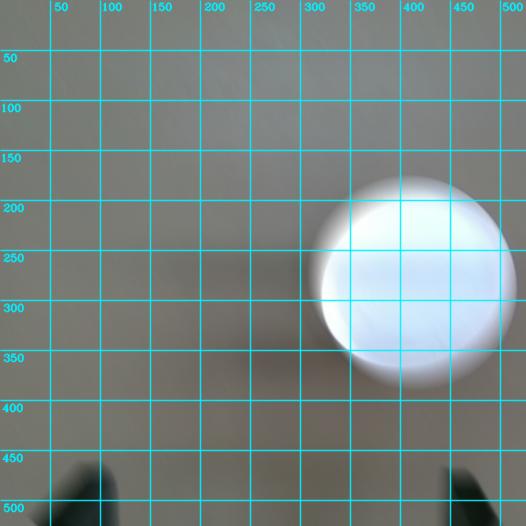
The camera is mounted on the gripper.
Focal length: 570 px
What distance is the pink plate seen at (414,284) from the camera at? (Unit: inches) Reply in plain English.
Roughly 21.5 inches from the viewpoint.

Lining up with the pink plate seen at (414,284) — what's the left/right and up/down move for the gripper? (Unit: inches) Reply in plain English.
I'd say 4.1 inches to the right and 0.5 inches up.

